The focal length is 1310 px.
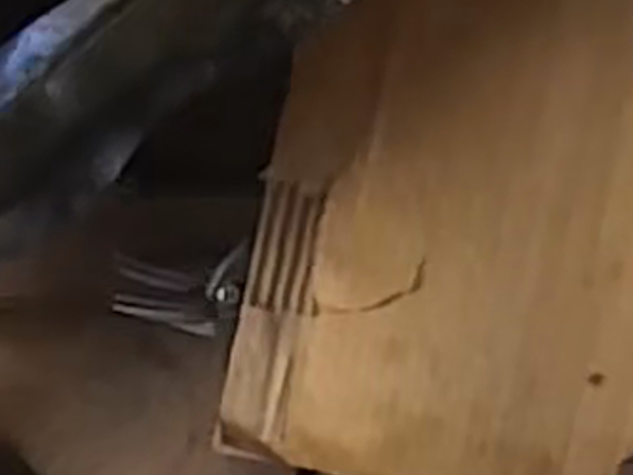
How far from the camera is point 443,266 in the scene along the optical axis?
593mm

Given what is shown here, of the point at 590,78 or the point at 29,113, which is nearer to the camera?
the point at 29,113

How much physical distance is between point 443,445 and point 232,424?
0.316 feet

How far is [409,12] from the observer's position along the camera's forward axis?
602mm

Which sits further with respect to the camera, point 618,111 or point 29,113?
point 618,111

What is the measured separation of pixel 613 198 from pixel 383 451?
0.502 feet

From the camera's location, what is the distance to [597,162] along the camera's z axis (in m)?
0.588

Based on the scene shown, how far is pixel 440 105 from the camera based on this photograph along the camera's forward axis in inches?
23.63

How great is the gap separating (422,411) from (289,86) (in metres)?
0.160

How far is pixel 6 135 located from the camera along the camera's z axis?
1.657ft

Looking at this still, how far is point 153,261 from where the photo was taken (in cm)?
62.7

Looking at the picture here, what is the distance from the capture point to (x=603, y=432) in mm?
584

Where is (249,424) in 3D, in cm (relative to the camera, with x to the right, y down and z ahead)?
(-3.0, 8.6, 59.8)

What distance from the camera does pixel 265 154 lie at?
1.998 ft

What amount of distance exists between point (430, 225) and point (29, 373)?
0.225 m

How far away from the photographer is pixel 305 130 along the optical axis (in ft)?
1.975

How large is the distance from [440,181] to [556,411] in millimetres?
116

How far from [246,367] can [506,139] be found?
6.19 inches

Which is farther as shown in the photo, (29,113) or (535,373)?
(535,373)

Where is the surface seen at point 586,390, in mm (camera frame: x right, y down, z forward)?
(121, 68, 585)

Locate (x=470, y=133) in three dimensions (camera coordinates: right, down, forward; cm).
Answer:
(7.0, -4.7, 59.7)
